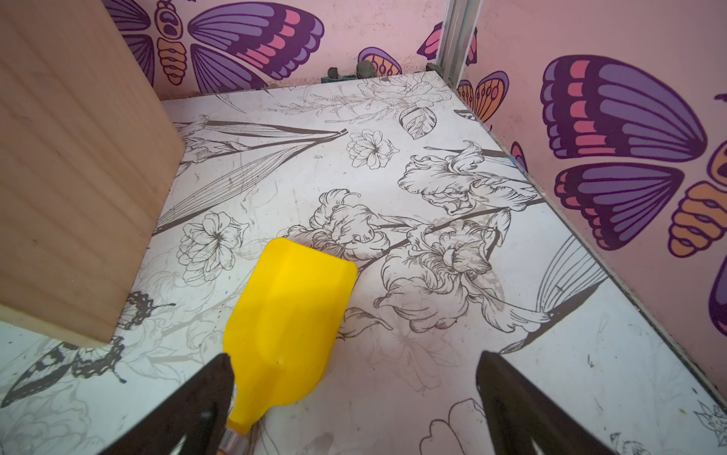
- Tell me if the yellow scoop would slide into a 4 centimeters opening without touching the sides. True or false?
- False
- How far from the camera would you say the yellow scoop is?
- ~16.2 centimeters
